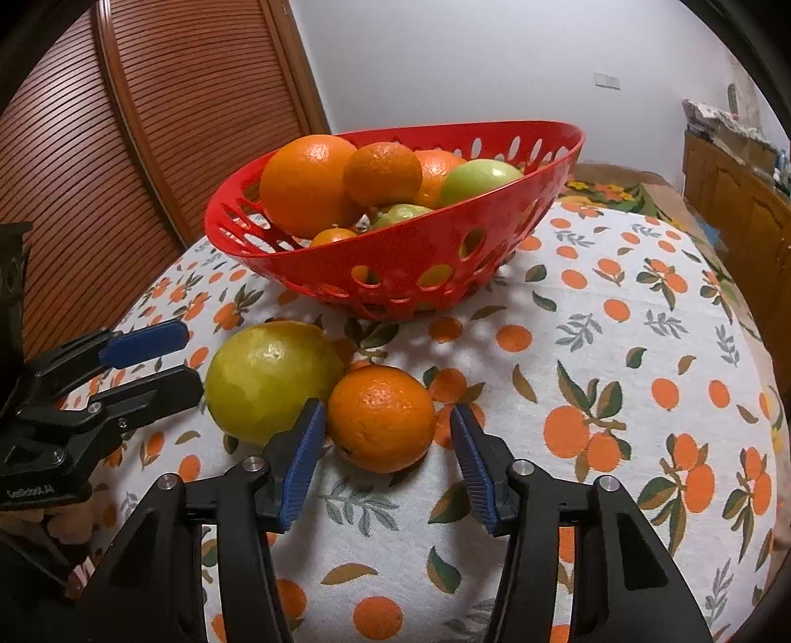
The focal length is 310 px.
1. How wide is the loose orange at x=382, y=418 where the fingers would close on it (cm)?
Just about 4.5 centimetres.
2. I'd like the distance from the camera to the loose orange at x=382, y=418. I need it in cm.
The camera is 10.5 centimetres from the loose orange at x=382, y=418.
